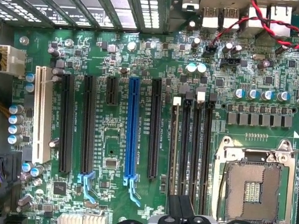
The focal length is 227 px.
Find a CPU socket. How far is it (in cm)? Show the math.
Position in the image: (254, 191)
Edges: (213, 183), (293, 187)
Apparent size = √((293 - 213)² + (187 - 183)²) = 80 px
Physical size ≈ 7.8 cm
Distance = focal length · physical size / apparent size = 227 · 7.8 / 80 = 22.1 cm
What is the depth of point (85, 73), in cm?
21.2
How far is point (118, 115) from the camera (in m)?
0.21
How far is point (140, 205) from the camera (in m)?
0.22
